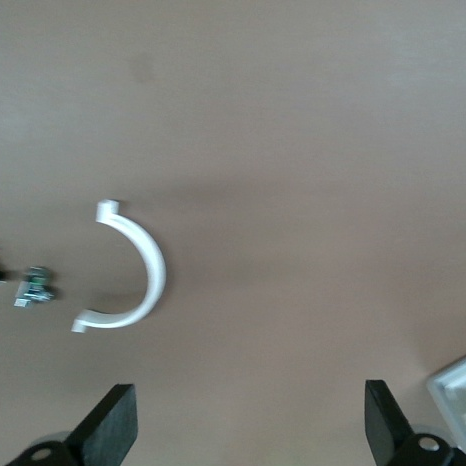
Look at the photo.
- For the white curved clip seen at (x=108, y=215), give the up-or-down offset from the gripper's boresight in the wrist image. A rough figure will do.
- In the gripper frame, the vertical correction needed to align with the white curved clip seen at (x=108, y=215) is 7 cm up.
